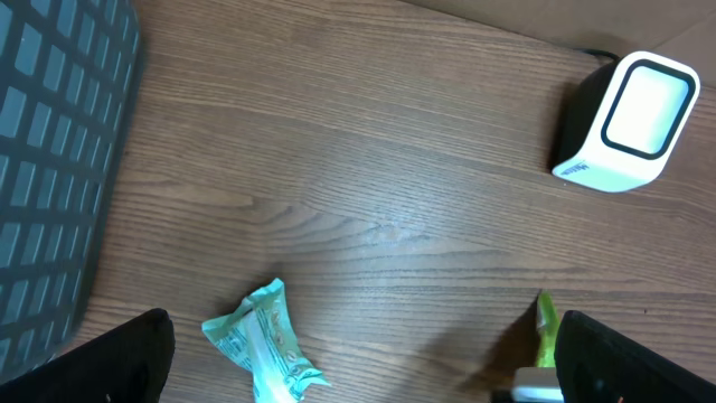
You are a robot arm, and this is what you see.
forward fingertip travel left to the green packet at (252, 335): 16cm
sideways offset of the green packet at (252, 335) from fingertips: left: 9cm
